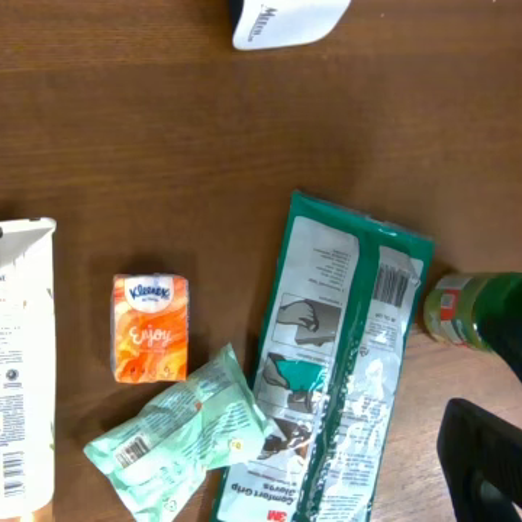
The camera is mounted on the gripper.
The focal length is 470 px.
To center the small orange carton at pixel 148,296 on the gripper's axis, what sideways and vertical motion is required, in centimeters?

The gripper should go 4.3 cm left and 9.7 cm down.

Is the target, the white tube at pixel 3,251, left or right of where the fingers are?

Left!

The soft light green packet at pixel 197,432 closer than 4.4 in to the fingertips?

No.

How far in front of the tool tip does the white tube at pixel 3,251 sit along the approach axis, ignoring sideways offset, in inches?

It's 8.3 in.

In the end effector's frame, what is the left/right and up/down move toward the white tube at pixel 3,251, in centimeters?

The sideways and vertical offset from the gripper's axis to the white tube at pixel 3,251 is 13.7 cm left and 5.8 cm down.

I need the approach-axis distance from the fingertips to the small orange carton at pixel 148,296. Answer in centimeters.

Close to 21.8 cm.

